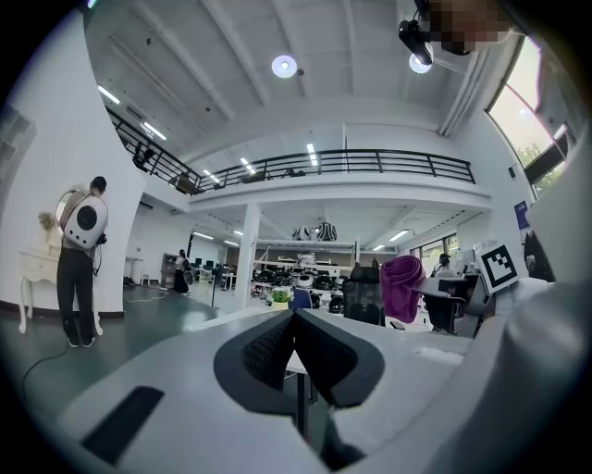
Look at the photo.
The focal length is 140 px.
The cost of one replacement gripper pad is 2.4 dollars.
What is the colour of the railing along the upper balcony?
The railing is black.
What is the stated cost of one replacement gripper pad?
2.4 dollars.
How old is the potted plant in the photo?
The age of the plant cannot be determined from the photo.
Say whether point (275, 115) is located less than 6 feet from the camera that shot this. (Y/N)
N.
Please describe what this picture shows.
A fisheye view past a dark gripper shows a spacious, white-walled indoor workspace with an upper balcony, several people, office chairs, and a purple fabric item draped near the centre right.
